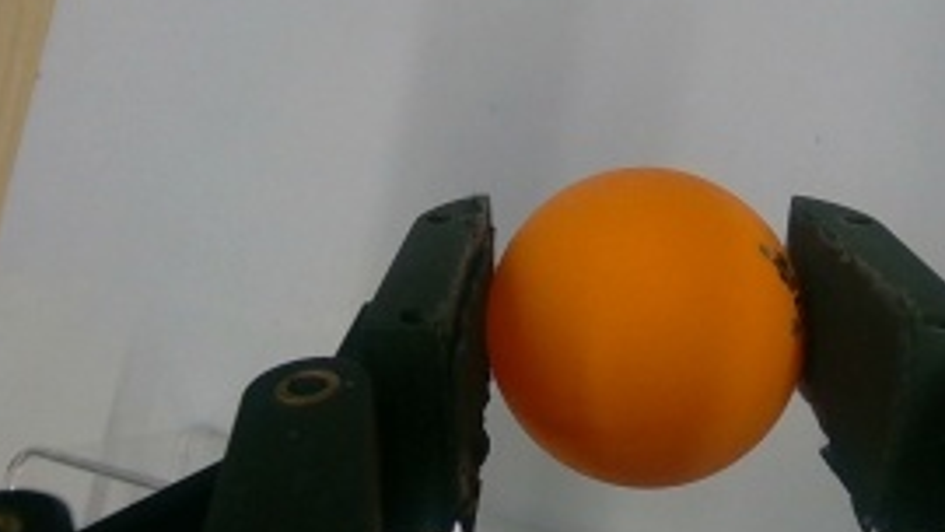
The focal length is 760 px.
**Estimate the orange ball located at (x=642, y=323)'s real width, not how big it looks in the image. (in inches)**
1.3 inches

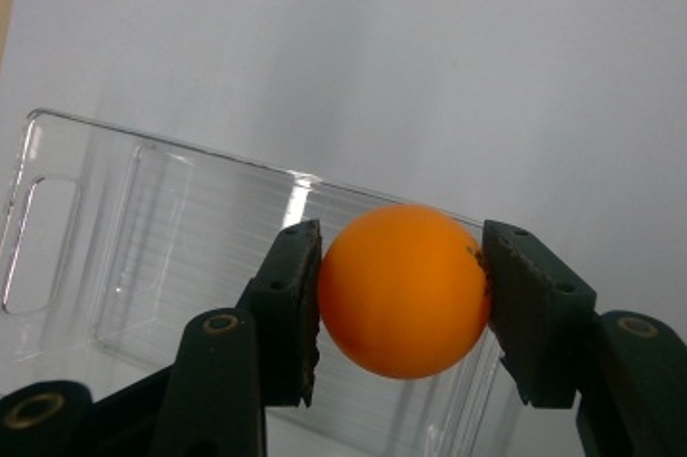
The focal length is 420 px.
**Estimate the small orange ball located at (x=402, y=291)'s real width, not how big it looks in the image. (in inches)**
1.3 inches

